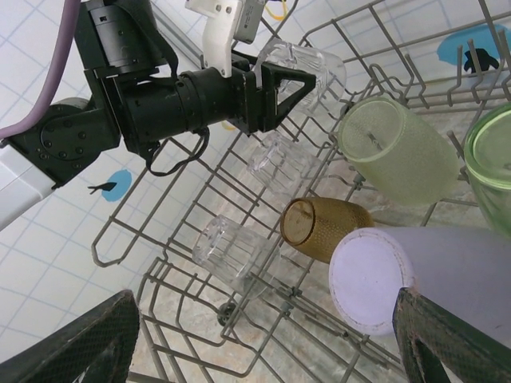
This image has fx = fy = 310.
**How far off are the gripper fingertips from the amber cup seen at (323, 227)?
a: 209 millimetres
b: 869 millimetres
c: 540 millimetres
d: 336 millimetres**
a

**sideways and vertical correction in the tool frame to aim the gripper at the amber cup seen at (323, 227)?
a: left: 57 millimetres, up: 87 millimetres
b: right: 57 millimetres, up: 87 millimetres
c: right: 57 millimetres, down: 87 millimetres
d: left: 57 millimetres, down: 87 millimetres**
c

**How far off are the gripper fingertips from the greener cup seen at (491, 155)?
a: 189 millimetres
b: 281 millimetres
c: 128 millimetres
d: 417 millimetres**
a

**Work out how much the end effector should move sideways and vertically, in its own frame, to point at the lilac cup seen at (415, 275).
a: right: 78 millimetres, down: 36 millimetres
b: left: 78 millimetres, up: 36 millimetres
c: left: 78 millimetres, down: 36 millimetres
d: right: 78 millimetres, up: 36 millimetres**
a

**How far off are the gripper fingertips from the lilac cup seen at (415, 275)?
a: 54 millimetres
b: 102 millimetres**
b

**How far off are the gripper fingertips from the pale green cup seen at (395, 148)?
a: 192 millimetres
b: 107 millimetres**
a

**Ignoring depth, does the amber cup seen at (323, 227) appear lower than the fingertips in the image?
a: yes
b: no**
b

